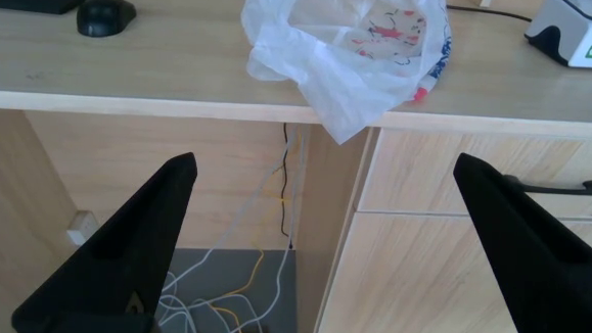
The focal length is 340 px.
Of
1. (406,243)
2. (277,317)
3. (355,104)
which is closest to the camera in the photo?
(355,104)

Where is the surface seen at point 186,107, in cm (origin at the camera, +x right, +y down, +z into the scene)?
(-9.5, -5.1, 29.7)

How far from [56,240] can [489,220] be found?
112.6 centimetres

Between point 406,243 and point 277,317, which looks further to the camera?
point 277,317

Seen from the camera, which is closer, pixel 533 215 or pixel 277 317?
pixel 533 215

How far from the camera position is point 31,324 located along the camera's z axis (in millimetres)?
64

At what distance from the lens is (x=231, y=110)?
0.299m

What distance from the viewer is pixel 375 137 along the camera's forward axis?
1.081ft

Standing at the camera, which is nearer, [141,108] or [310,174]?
[141,108]

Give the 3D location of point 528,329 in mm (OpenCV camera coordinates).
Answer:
(63, 44, 87)

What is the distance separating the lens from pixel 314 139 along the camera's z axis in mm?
718

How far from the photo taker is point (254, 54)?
9.82 inches

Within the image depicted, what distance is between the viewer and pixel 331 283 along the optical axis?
508 millimetres

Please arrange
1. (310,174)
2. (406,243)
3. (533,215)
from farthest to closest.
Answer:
1. (310,174)
2. (406,243)
3. (533,215)

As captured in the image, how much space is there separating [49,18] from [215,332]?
2.867 ft

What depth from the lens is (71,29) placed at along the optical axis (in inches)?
15.64

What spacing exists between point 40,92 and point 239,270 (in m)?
0.904

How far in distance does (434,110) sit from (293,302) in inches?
34.45

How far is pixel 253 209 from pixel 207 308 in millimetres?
337

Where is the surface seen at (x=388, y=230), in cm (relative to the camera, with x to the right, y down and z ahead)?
(11.8, 8.1, 41.9)

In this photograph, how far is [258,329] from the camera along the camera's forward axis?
3.216 feet

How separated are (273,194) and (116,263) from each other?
35.15 inches

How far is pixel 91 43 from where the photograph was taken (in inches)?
14.71
